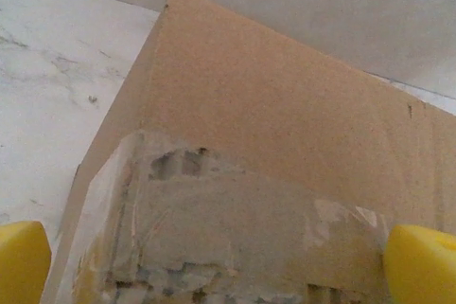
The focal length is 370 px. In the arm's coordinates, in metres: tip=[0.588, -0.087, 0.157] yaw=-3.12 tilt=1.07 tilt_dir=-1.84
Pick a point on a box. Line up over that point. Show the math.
Box: pixel (229, 111)
Going straight down, the gripper lands at: (216, 243)
Error right in the picture ≈ -0.010 m, ignoring height (the point only appears right of the landing spot because of the viewpoint)
Error up in the picture ≈ 0.024 m
Picture right, in the arm's axes = (cos(yaw), sin(yaw)) = (cos(-3.12), sin(-3.12)) = (-1.000, -0.022)
Picture up, in the arm's axes = (-sin(yaw), cos(yaw)) = (0.022, -1.000)
Move = error right × picture right + error up × picture up = -0.010 × (-1.000, -0.022) + 0.024 × (0.022, -1.000) = (0.011, -0.024) m
New position = tip + move = (0.588, -0.087) + (0.011, -0.024) = (0.599, -0.111) m
Length of the move = √(0.011² + (-0.024)²) = 0.026 m
Lined up to begin with (within 0.02 m)? 0.026 ≥ 0.02, so no
